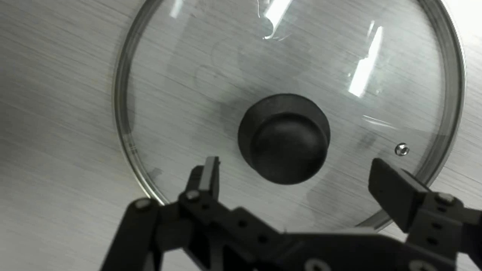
Question: Where would you grab the lid, its left or right side, to pull it out toward the nearest side edge of the image?
Answer: right

Question: If you cropped rows off the top of the photo one at a time, which of the dark knob or the lid would disappear first?
Answer: the lid

